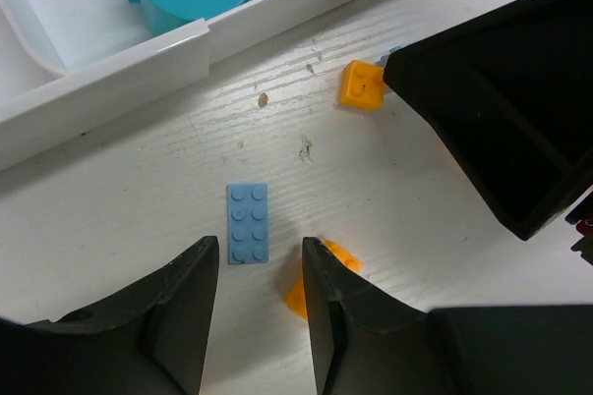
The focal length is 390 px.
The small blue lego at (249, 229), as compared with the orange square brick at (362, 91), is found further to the left in the image.
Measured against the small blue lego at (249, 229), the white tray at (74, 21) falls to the left in the image.
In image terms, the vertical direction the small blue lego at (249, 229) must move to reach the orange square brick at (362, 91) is up.
